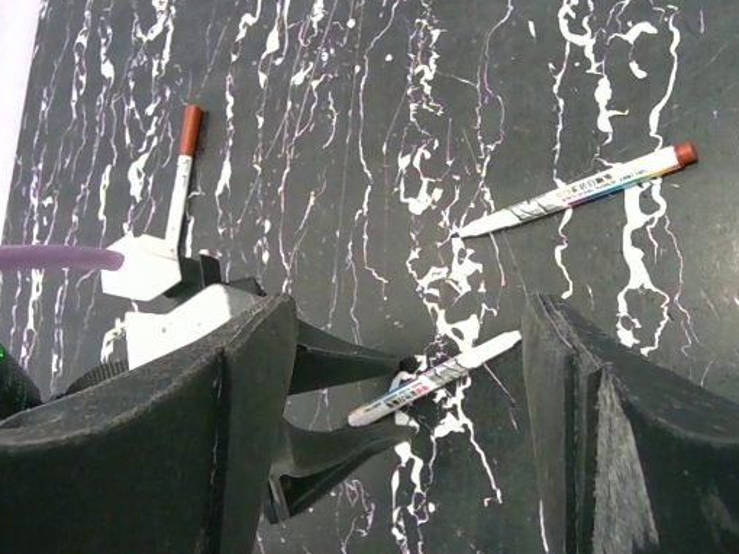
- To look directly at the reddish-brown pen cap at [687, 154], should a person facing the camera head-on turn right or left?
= left
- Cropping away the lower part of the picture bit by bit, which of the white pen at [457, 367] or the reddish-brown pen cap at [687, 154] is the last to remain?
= the reddish-brown pen cap
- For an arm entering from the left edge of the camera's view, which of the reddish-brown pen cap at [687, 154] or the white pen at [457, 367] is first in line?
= the white pen
